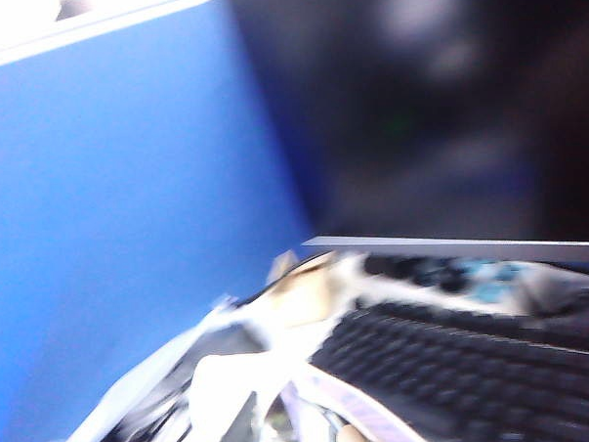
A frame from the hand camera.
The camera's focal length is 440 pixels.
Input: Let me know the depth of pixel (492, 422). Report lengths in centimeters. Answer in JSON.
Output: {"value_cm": 32.6}
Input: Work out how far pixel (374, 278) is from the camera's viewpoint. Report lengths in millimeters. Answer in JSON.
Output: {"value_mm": 585}
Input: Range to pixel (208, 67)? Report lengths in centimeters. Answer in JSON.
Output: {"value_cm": 62.3}
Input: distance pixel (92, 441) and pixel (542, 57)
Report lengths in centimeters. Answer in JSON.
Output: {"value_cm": 56.5}
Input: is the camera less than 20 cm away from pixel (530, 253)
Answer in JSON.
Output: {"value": false}
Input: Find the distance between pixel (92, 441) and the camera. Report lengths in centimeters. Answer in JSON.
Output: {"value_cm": 50.6}
